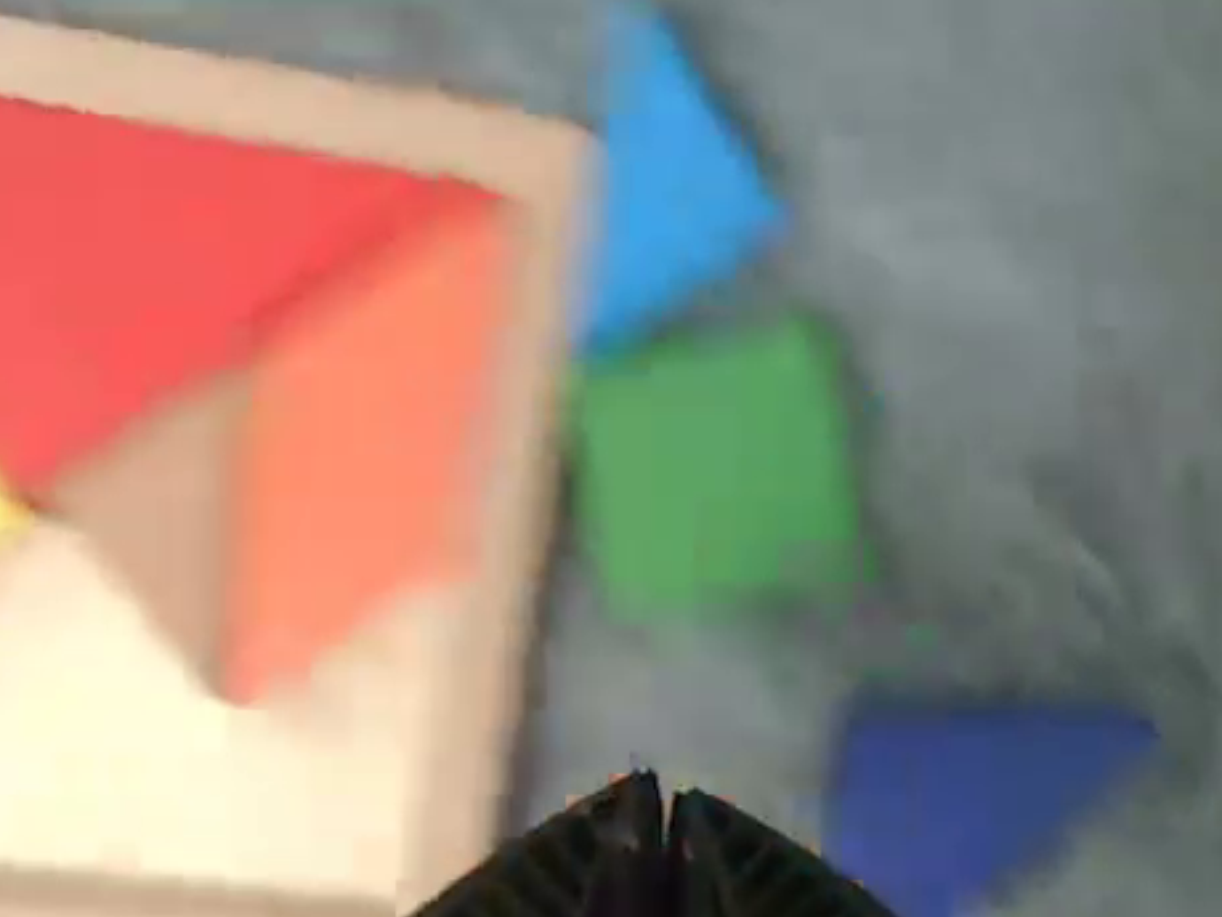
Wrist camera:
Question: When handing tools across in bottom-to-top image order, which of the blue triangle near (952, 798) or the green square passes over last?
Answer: The green square.

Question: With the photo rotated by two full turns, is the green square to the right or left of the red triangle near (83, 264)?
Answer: Right.

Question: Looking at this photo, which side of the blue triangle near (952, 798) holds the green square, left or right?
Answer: Left.

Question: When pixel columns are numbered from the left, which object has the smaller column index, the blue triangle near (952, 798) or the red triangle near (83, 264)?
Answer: The red triangle.

